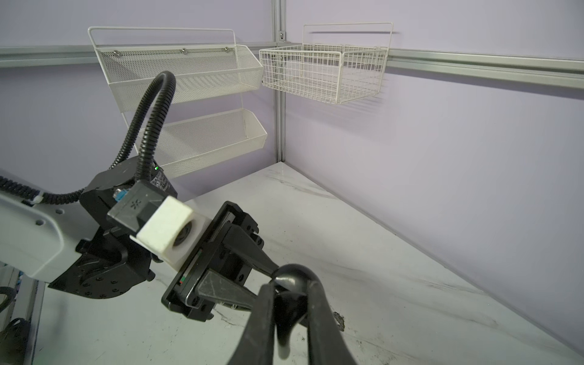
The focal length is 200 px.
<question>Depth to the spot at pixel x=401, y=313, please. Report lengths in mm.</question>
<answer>394mm</answer>
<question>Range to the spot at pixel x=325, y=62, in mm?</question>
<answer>567mm</answer>
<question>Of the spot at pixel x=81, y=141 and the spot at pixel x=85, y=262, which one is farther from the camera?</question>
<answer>The spot at pixel x=81, y=141</answer>
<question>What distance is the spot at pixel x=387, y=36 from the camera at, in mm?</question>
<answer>433mm</answer>
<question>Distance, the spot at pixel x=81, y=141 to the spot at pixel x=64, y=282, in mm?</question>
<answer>418mm</answer>
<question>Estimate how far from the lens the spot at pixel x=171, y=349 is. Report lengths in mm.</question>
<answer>348mm</answer>
